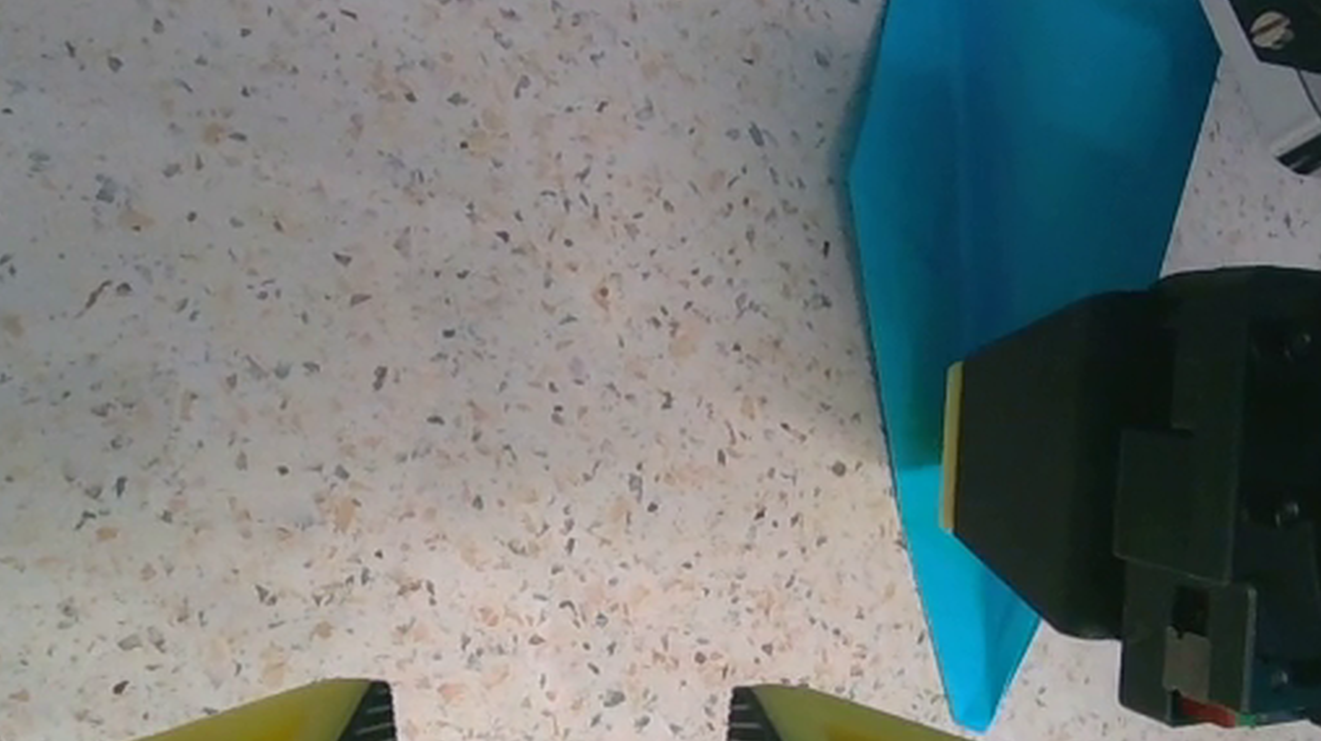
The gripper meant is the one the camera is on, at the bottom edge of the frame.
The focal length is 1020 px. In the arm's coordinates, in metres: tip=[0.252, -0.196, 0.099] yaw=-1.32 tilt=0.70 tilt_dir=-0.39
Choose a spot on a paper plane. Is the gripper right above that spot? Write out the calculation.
Paper plane: at (1018, 128)
Where the gripper would land: (325, 589)
Error right in the picture ~ 0.149 m
Error up in the picture ~ 0.096 m
Picture right, in the arm's axes = (cos(yaw), sin(yaw)) = (cos(-1.32), sin(-1.32)) = (0.248, -0.969)
Picture up, in the arm's axes = (-sin(yaw), cos(yaw)) = (0.969, 0.248)
Move = error right * picture right + error up * picture up = 0.149 * (0.248, -0.969) + 0.096 * (0.969, 0.248) = (0.130, -0.121) m
New position = tip + move = (0.252, -0.196) + (0.130, -0.121) = (0.382, -0.317) m
Length of the move = sqrt(0.130**2 + (-0.121)**2) = 0.178 m
Lined up (within 0.02 m)? 0.178 >= 0.02, so no
